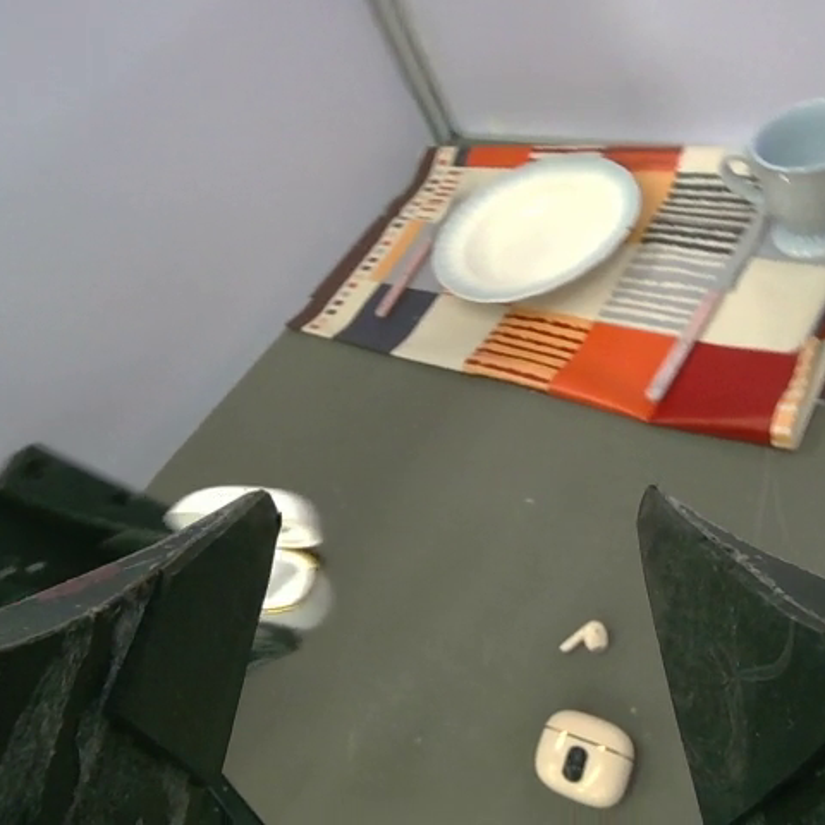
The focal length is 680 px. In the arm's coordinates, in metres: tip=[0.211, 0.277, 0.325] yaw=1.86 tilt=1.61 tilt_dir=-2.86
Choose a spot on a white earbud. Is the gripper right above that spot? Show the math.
White earbud: pixel (590, 635)
Going straight down, the gripper lands at: (674, 811)
Error right in the image ~ -0.031 m
Error up in the image ~ 0.099 m
Image right, in the arm's axes = (cos(yaw), sin(yaw)) = (cos(1.86), sin(1.86)) = (-0.285, 0.958)
Image up, in the arm's axes = (-sin(yaw), cos(yaw)) = (-0.958, -0.285)
Move = error right * image right + error up * image up = -0.031 * (-0.285, 0.958) + 0.099 * (-0.958, -0.285) = (-0.086, -0.058) m
Goal = tip + move = (0.211, 0.277) + (-0.086, -0.058) = (0.125, 0.219) m
Distance to move = sqrt((-0.086)**2 + (-0.058)**2) = 0.104 m
Lined up (within 0.02 m)? 0.104 >= 0.02, so no
